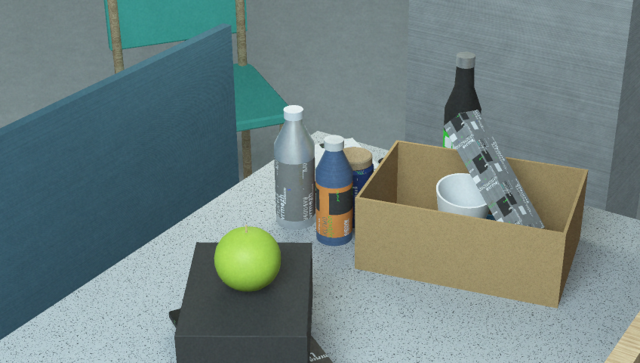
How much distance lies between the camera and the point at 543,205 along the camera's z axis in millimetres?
1660

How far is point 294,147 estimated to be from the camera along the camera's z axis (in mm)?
1635

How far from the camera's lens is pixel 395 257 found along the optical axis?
5.128 ft

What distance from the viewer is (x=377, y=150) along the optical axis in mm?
1943

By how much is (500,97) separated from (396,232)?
4.753 ft

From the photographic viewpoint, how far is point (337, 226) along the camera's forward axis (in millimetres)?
1639

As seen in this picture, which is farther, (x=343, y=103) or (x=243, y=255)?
(x=343, y=103)

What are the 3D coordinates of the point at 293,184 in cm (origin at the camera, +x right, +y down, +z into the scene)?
(-4.0, 0.5, 166.1)

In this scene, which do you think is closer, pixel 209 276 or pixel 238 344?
pixel 238 344

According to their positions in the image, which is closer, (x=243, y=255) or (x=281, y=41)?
(x=243, y=255)

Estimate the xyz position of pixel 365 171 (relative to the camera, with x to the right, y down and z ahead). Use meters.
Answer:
(0.070, -0.016, 1.657)

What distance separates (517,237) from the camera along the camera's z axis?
147.5 centimetres

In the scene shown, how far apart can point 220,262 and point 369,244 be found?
318 millimetres

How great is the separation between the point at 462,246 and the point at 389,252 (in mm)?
112

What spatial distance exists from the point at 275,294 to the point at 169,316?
7.70 inches

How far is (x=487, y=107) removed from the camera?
2944mm

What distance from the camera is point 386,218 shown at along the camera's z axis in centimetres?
153.8
